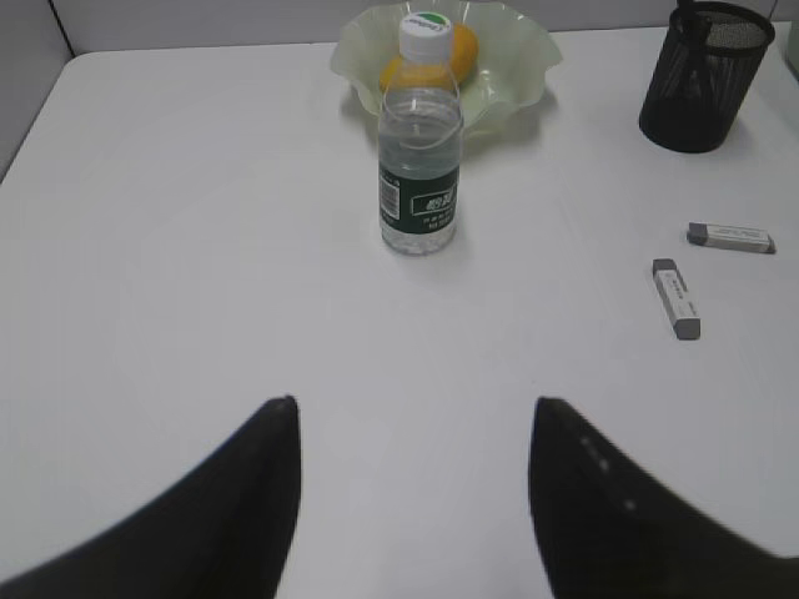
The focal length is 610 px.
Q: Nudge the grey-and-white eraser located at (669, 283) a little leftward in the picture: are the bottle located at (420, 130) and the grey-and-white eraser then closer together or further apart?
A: closer together
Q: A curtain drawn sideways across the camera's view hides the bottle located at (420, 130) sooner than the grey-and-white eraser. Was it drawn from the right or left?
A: left
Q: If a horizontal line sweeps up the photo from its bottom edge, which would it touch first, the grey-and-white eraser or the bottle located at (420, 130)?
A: the grey-and-white eraser
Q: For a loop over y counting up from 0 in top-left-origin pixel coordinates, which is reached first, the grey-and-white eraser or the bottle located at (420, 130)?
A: the bottle
